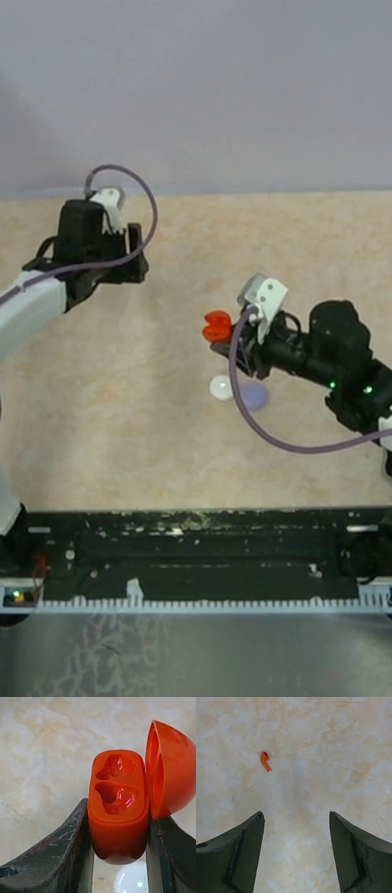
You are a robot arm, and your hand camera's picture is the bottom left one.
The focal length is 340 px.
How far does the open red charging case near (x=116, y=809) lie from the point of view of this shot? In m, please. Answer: 0.120 meters, roughly.
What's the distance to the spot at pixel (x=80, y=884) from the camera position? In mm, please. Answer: It's 94 millimeters away.
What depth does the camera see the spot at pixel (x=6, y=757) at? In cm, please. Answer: It's 41.4 centimeters away.
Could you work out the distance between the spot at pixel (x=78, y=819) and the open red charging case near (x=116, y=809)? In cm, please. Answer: Straight line: 1.3 centimeters.
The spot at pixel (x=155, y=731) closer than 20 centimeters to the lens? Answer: yes
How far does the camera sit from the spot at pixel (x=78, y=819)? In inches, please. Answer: Estimated at 4.7 inches.
